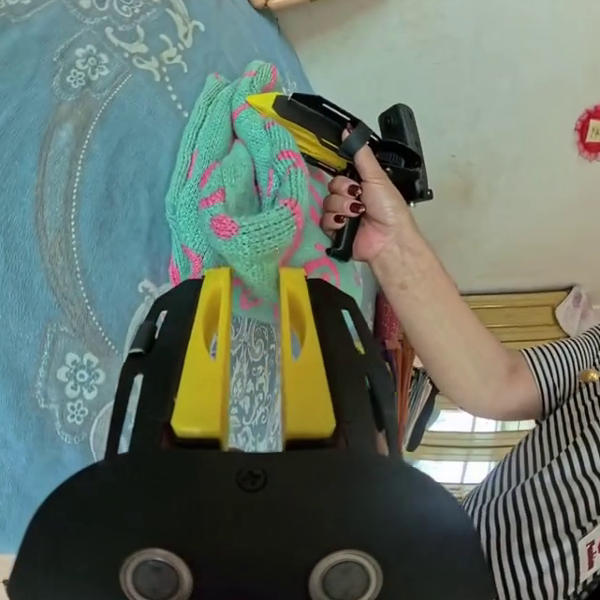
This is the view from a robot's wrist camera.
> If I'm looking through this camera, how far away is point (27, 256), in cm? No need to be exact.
Estimated at 11 cm.
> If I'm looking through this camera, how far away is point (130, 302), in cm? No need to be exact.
Estimated at 19 cm.
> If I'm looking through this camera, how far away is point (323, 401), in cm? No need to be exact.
Estimated at 7 cm.
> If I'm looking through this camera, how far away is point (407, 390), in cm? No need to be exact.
Estimated at 98 cm.
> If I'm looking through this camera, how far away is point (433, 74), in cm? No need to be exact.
Estimated at 55 cm.
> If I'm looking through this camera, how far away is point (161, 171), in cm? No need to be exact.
Estimated at 22 cm.
